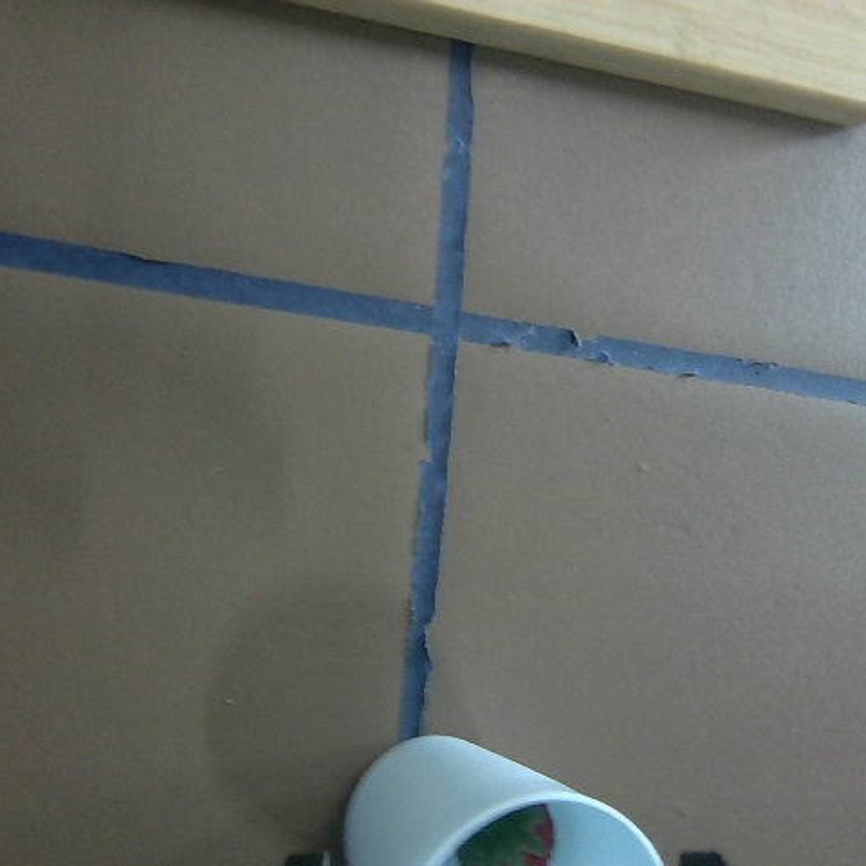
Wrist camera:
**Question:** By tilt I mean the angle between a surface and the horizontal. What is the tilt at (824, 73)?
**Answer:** 0°

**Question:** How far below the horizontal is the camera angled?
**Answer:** 72°

